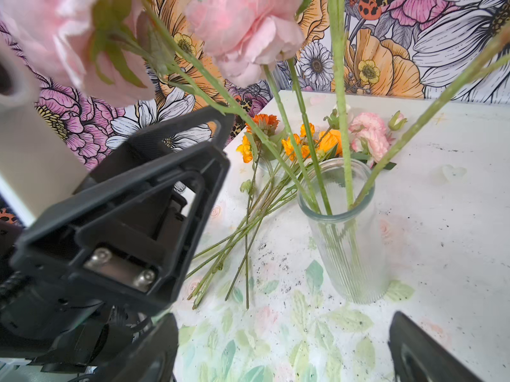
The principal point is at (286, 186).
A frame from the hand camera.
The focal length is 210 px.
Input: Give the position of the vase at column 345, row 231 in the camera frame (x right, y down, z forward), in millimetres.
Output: 53, 24, 184
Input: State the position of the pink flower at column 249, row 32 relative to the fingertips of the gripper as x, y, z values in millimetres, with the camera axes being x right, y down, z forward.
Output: -20, -148, 37
